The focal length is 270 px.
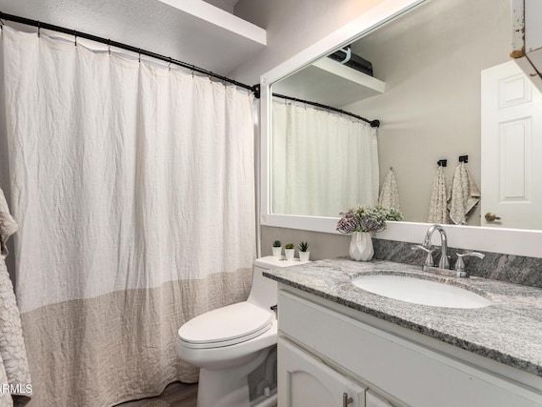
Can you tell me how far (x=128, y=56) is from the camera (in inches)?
62.0

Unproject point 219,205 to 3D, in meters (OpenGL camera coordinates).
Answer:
(-0.36, -0.01, -1.87)

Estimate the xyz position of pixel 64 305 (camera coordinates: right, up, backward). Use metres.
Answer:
(-1.05, -0.52, -1.36)

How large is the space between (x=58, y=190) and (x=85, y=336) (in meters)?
0.77

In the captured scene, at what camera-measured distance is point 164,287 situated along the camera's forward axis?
165cm

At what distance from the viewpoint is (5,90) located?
1.24 meters

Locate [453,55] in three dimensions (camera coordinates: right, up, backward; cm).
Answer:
(72, 58, -106)

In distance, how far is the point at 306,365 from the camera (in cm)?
90

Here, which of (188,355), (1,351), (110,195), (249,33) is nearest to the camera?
(1,351)

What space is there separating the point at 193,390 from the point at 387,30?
2.24 m

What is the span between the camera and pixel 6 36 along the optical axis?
1246mm

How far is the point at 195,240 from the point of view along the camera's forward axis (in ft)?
5.77

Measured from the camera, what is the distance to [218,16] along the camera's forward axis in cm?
167

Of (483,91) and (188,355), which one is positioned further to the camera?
(188,355)

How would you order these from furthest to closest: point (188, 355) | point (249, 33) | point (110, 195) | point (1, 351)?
point (249, 33) → point (110, 195) → point (188, 355) → point (1, 351)

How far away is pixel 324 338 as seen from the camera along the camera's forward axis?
85 centimetres

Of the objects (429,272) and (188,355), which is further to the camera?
(188,355)

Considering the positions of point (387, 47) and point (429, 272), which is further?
point (387, 47)

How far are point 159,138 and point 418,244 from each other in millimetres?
1494

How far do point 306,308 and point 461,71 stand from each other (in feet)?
3.49

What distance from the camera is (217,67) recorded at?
7.26 ft

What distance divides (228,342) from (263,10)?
2.18 m

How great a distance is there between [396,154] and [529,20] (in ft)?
2.38
